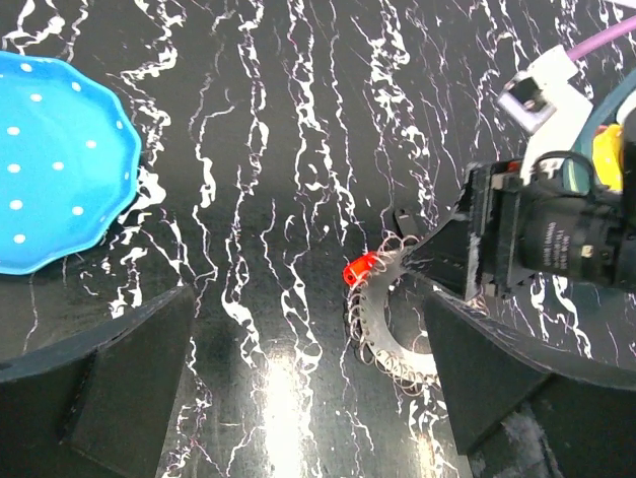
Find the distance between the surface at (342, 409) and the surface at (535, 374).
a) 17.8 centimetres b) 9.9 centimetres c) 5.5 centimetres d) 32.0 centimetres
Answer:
d
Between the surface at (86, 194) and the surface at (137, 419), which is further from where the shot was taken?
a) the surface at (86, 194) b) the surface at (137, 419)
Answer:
a
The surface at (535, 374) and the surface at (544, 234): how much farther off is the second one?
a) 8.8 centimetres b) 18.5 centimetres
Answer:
b
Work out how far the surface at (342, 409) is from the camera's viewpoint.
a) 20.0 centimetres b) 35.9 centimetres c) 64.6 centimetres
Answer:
b
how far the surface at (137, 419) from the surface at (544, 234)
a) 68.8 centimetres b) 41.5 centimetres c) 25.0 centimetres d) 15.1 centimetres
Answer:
c
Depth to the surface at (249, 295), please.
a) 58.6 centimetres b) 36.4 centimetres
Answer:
b
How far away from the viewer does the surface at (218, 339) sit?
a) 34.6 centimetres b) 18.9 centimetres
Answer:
a
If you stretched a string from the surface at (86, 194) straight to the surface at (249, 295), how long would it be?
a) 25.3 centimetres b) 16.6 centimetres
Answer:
b
